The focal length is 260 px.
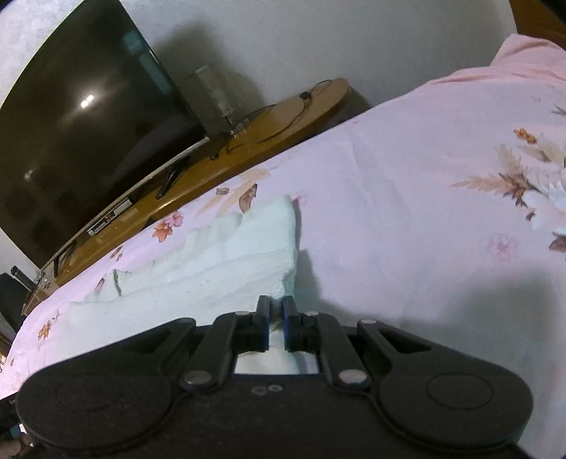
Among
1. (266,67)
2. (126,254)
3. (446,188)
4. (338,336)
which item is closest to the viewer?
(338,336)

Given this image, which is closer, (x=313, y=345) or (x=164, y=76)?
(x=313, y=345)

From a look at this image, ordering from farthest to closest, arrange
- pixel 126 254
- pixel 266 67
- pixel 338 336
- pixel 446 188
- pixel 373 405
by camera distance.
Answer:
pixel 266 67
pixel 126 254
pixel 446 188
pixel 338 336
pixel 373 405

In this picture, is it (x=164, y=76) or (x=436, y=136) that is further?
(x=164, y=76)

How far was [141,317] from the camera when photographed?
230 mm

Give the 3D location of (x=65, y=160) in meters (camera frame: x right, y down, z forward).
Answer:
(-0.780, -0.299, 0.682)

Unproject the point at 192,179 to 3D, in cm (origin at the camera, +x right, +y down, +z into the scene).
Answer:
(-26.2, -18.8, 74.1)

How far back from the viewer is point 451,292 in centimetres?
13.5

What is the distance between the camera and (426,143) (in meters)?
0.24

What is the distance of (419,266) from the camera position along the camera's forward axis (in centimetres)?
15.7

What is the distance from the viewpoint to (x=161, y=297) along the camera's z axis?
0.23m

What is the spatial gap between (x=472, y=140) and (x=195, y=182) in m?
0.68

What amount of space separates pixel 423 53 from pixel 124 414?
1321 millimetres

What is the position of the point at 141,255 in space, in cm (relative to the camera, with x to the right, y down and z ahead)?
(-20.8, 2.0, 35.7)

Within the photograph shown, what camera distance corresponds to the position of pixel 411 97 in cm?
33.5

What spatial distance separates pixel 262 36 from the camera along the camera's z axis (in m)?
0.75

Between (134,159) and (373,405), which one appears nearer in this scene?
(373,405)

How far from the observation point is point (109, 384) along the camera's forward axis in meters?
0.05

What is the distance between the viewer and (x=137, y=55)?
1.762 feet

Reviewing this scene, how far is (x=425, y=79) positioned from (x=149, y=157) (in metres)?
1.18

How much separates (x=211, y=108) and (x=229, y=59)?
23.1cm

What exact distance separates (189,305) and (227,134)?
79.9cm

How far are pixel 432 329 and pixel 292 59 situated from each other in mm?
1024
